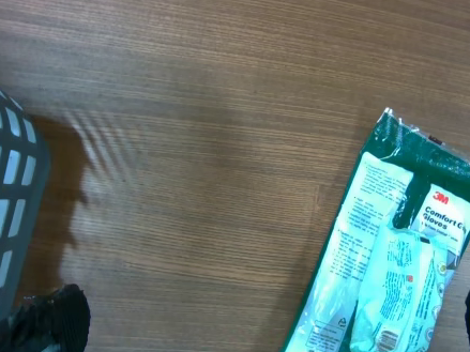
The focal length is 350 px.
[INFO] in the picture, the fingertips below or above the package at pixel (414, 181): below
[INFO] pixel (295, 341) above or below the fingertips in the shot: below
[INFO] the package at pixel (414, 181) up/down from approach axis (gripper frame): 7.2 cm down
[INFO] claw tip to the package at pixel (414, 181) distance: 26.3 cm
